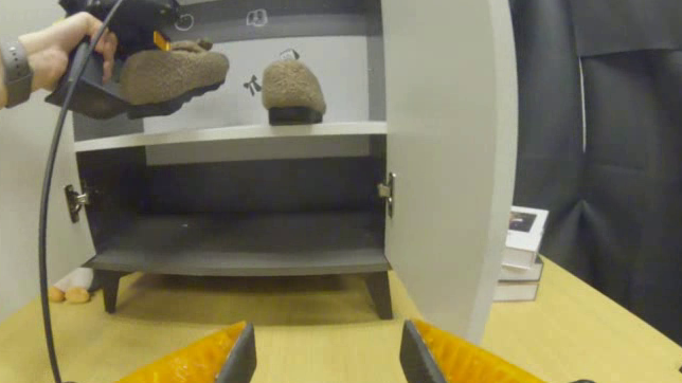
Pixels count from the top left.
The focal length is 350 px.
Operator: depth from camera for the spot at [259, 120]
In cm, please. Tell me briefly.
Robot: Close to 66.4 centimetres.
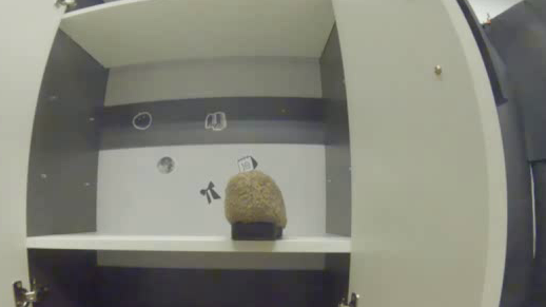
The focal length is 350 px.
Operator: depth from camera for the spot at [69, 238]
In cm, please. Tell me briefly.
Robot: Close to 38.1 centimetres.
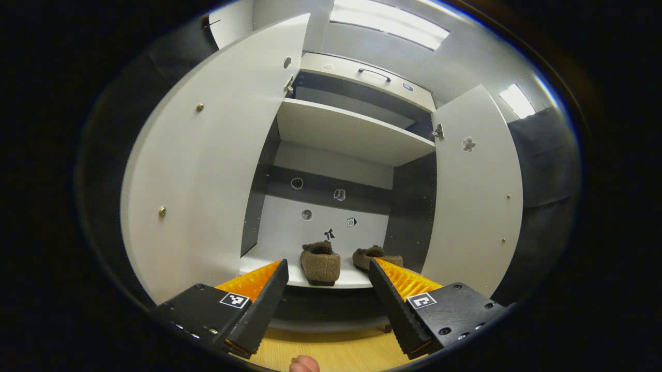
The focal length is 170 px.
Operator: depth from camera for the spot at [348, 159]
In cm, please. Tell me briefly.
Robot: Close to 58.8 centimetres.
